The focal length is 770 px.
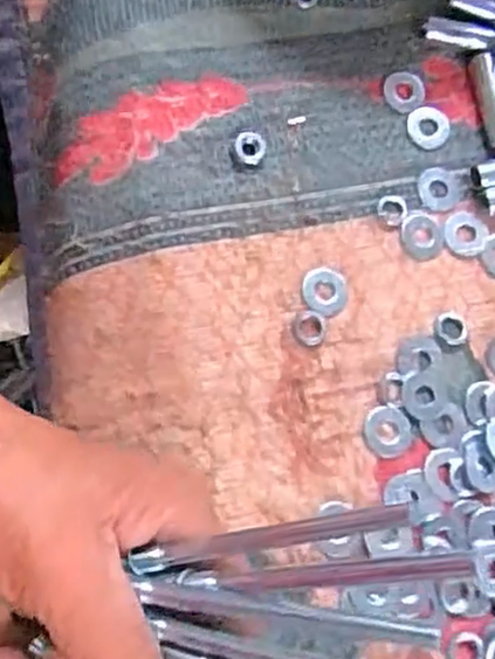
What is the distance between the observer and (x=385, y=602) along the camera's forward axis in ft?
0.956

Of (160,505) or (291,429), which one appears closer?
(160,505)

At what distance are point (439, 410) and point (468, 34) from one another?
0.160m

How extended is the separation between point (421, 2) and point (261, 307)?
153mm

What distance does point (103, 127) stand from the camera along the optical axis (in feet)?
0.993

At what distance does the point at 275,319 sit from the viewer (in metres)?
0.304

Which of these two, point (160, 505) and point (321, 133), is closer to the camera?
point (160, 505)

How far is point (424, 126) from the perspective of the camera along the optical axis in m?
0.326

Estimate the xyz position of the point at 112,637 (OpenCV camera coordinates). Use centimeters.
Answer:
(-3.7, 8.2, 22.0)

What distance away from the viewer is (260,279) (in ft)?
0.997

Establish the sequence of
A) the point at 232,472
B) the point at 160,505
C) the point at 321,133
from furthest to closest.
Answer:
the point at 321,133, the point at 232,472, the point at 160,505

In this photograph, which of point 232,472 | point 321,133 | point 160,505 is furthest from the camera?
point 321,133

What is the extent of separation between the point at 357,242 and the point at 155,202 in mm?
84

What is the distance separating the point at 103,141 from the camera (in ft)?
0.992

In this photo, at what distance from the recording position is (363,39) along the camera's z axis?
1.066ft

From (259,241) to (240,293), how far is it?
0.94 inches

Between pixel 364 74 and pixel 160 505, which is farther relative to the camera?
pixel 364 74

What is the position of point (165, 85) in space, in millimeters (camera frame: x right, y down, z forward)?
(-34, -101, 306)

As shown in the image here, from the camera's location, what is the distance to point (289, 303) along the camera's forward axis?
30.6cm

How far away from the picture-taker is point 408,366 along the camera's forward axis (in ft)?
1.013

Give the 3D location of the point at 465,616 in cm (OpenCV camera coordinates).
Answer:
(7.8, 10.2, 29.7)

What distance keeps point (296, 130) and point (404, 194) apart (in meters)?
0.053

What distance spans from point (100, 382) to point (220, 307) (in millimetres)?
57
